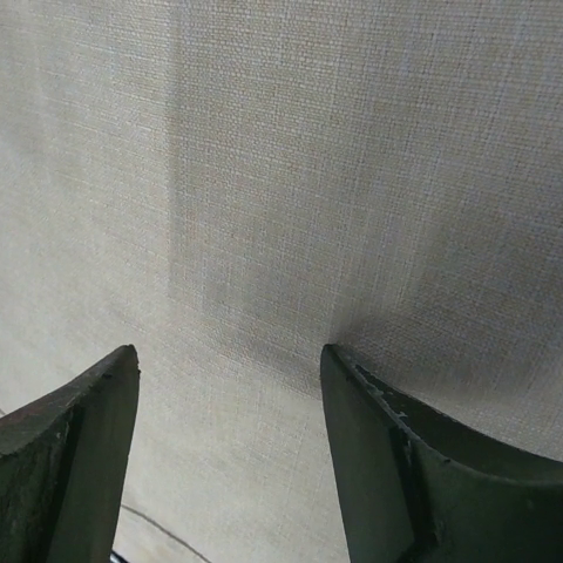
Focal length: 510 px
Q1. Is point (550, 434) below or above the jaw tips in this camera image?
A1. Point (550, 434) appears below the jaw tips in the camera image.

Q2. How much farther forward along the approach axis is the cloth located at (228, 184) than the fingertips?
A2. Still 3.5 centimetres.

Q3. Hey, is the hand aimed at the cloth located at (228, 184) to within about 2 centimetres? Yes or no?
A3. no

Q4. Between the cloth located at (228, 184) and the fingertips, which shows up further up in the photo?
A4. In the photo, the cloth located at (228, 184) appears further up.

